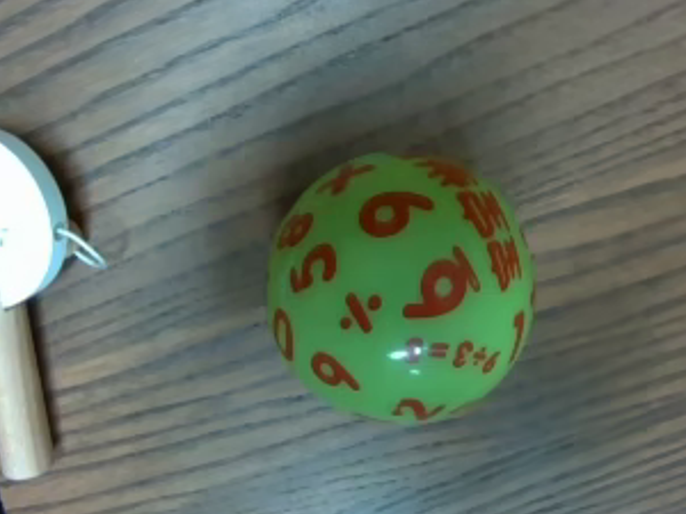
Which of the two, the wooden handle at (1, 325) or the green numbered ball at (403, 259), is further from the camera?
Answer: It would be the wooden handle.
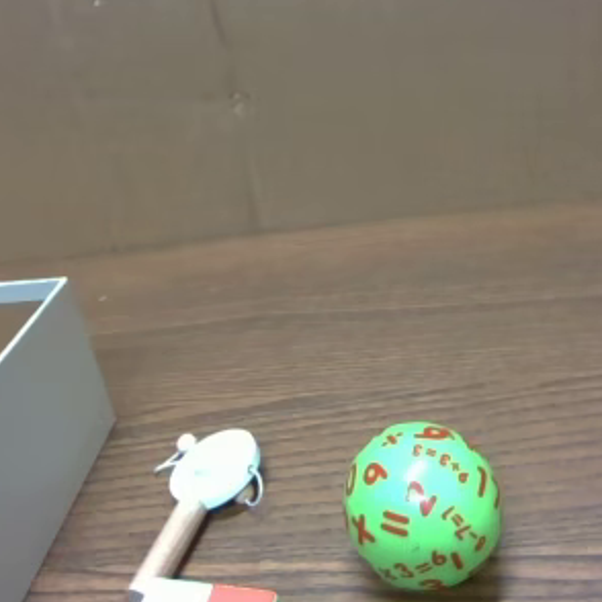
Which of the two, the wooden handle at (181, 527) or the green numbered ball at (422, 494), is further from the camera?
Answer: It would be the wooden handle.
